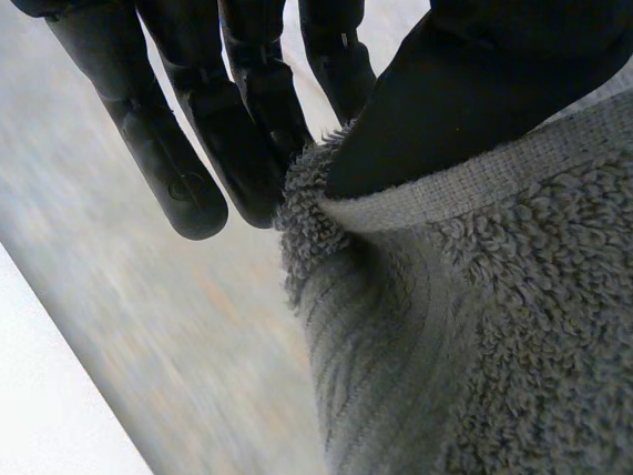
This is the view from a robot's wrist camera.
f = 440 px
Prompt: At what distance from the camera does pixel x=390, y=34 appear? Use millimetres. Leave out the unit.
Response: 712

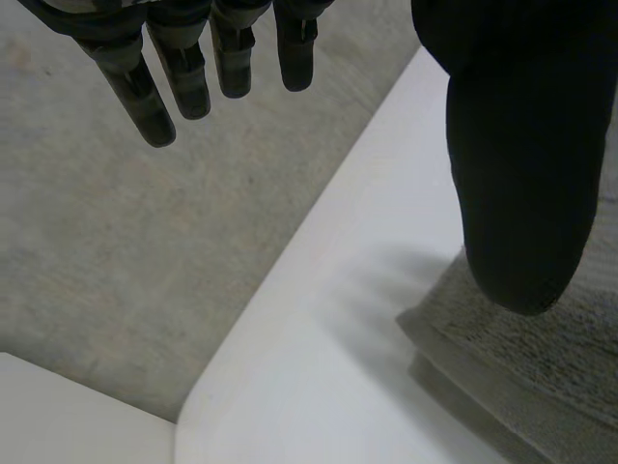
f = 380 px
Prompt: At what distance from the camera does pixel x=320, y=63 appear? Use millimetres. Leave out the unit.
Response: 558

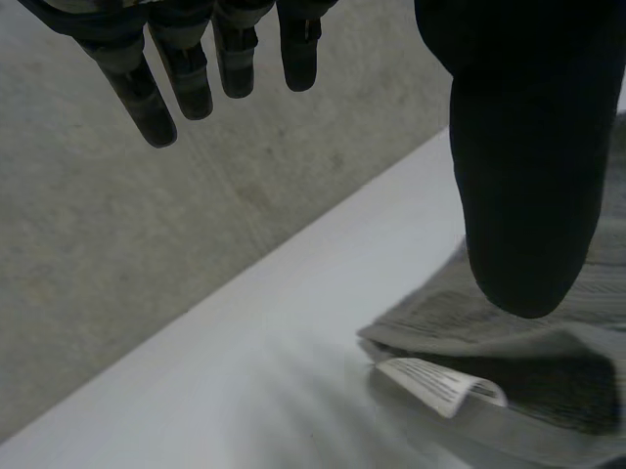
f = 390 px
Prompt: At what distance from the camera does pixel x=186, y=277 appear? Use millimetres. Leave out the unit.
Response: 617

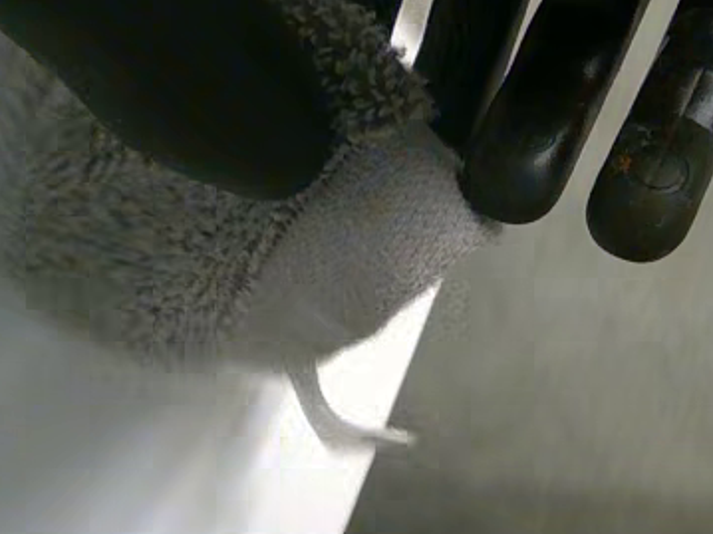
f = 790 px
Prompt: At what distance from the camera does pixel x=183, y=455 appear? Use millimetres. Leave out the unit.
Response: 262

